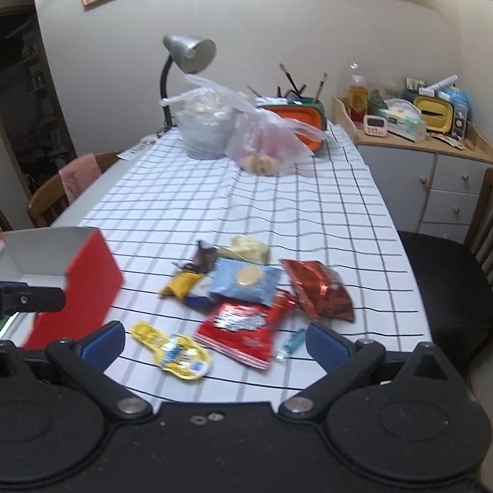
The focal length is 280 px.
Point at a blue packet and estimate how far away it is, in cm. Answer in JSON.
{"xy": [236, 280], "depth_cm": 34.4}
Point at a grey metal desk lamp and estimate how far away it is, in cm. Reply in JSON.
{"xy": [192, 54], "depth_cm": 67.4}
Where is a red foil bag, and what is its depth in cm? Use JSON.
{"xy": [322, 295], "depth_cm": 29.3}
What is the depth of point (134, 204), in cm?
64.2
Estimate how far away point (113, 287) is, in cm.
41.0
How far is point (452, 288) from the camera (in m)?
0.653
